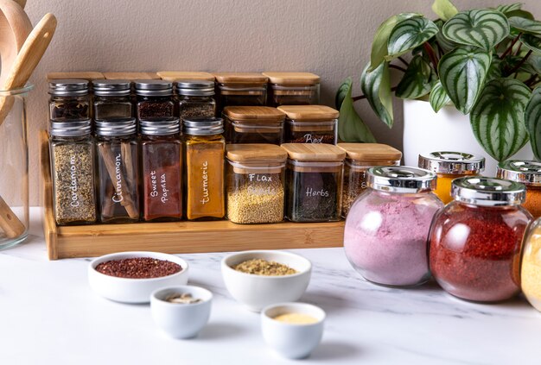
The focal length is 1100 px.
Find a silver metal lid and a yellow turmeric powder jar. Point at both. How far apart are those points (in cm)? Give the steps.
Silver metal lid: at (488, 191), depth ≈ 97.9 cm
Yellow turmeric powder jar: at (450, 169), depth ≈ 111.1 cm
Gap in the image plane ≈ 2.5 cm
Depth gap = 111.1 − 97.9 = 13.2 cm
Straight-line distance = √(gap in the image plane² + depth gap²) = √(2.5² + 13.2²) = 13.4 cm
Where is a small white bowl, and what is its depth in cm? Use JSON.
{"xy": [133, 285], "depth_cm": 96.8}
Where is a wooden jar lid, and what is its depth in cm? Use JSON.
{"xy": [314, 152], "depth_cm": 113.4}
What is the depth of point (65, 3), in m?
1.207
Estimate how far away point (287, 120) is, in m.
1.208
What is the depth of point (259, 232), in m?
1.132
